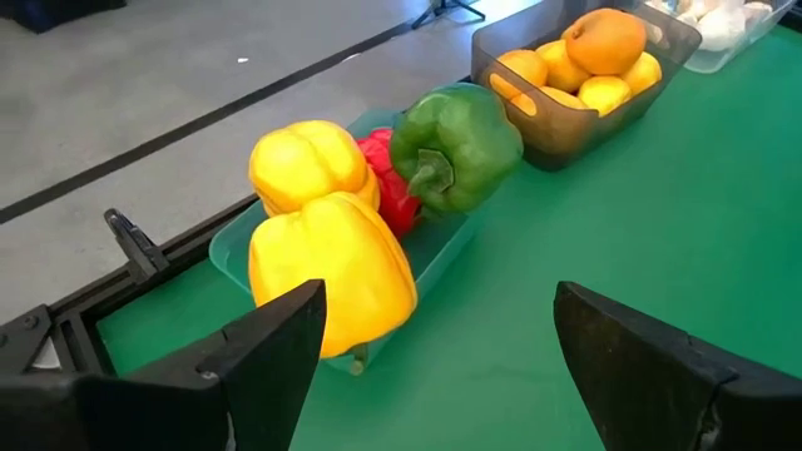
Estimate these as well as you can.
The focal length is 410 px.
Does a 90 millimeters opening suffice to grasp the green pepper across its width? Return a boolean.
true
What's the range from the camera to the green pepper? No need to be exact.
232 millimeters
